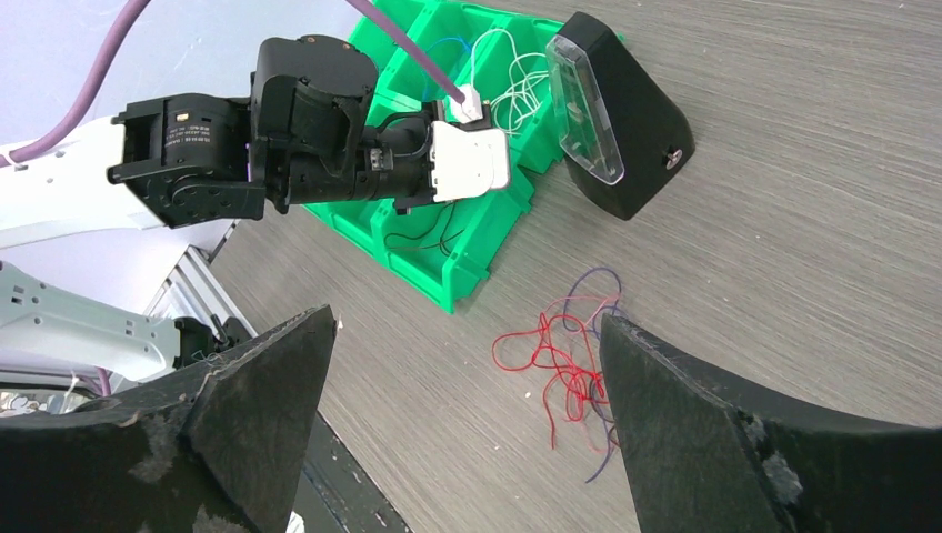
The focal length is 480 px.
Measured left/right from the fingertips, the green bin tray near (383, 243) sits 10.2 cm left.
Along the gripper's pointing direction, the green bin tray near (383, 243) lies ahead of the fingertips by 29.3 cm.
